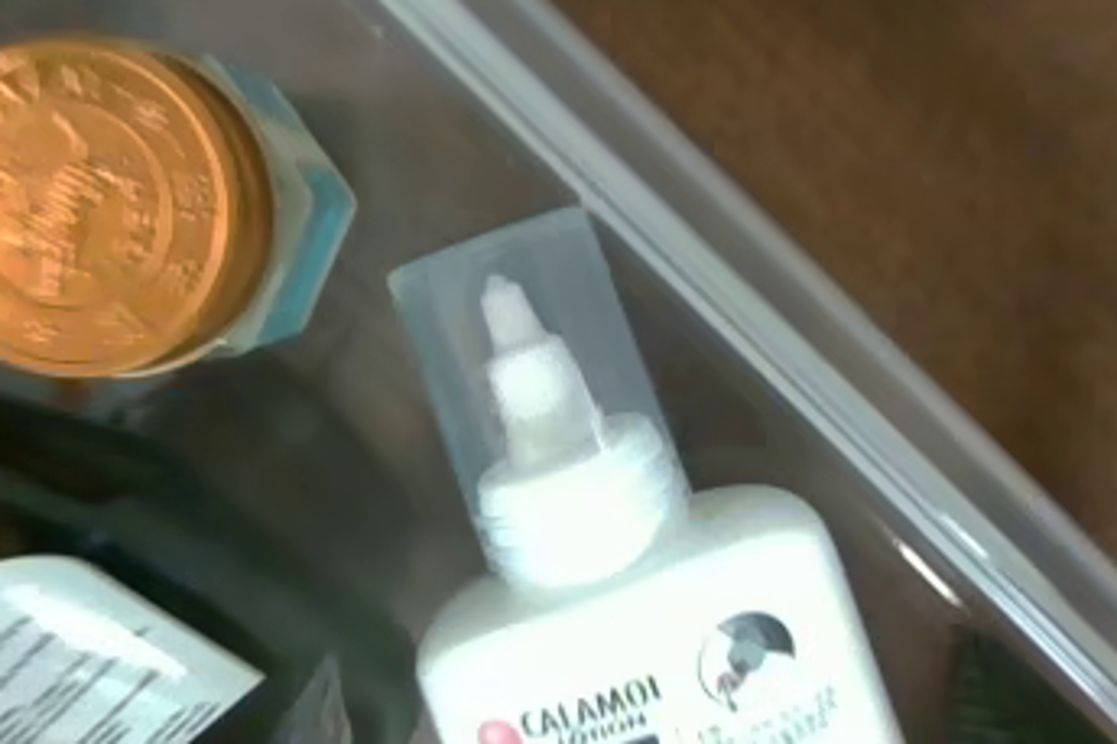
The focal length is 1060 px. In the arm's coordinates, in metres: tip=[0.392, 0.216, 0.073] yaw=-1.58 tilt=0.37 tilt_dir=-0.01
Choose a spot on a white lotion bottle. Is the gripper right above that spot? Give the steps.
White lotion bottle: at (660, 667)
Going straight down, the gripper lands at: (600, 567)
Offset right in the image ~ 0.008 m
Offset up in the image ~ -0.013 m
Image right, in the arm's axes = (cos(yaw), sin(yaw)) = (cos(-1.58), sin(-1.58)) = (-0.009, -1.000)
Image up, in the arm's axes = (-sin(yaw), cos(yaw)) = (1.000, -0.009)
Move = offset right * image right + offset up * image up = 0.008 * (-0.009, -1.000) + (-0.013) * (1.000, -0.009) = (-0.013, -0.008) m
New position = tip + move = (0.392, 0.216) + (-0.013, -0.008) = (0.379, 0.208) m
Distance to move = sqrt((-0.013)**2 + (-0.008)**2) = 0.015 m
Lined up (within 0.02 m)? 0.015 < 0.02, so yes
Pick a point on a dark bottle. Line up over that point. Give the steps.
Dark bottle: at (43, 683)
Going straight down, the gripper lands at: (600, 567)
Offset right in the image ~ -0.067 m
Offset up in the image ~ -0.012 m
Image right, in the arm's axes = (cos(yaw), sin(yaw)) = (cos(-1.58), sin(-1.58)) = (-0.009, -1.000)
Image up, in the arm's axes = (-sin(yaw), cos(yaw)) = (1.000, -0.009)
Move = offset right * image right + offset up * image up = -0.067 * (-0.009, -1.000) + (-0.012) * (1.000, -0.009) = (-0.011, 0.067) m
New position = tip + move = (0.392, 0.216) + (-0.011, 0.067) = (0.381, 0.283) m
Distance to move = sqrt((-0.011)**2 + 0.067**2) = 0.068 m
Lined up before the move (within 0.02 m)? 0.068 >= 0.02, so no
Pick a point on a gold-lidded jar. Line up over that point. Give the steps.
Gold-lidded jar: at (79, 206)
Going straight down, the gripper lands at: (600, 567)
Offset right in the image ~ -0.058 m
Offset up in the image ~ 0.045 m
Image right, in the arm's axes = (cos(yaw), sin(yaw)) = (cos(-1.58), sin(-1.58)) = (-0.009, -1.000)
Image up, in the arm's axes = (-sin(yaw), cos(yaw)) = (1.000, -0.009)
Move = offset right * image right + offset up * image up = -0.058 * (-0.009, -1.000) + 0.045 * (1.000, -0.009) = (0.046, 0.058) m
New position = tip + move = (0.392, 0.216) + (0.046, 0.058) = (0.438, 0.274) m
Distance to move = sqrt(0.046**2 + 0.058**2) = 0.074 m
Lined up before the move (within 0.02 m)? 0.074 >= 0.02, so no
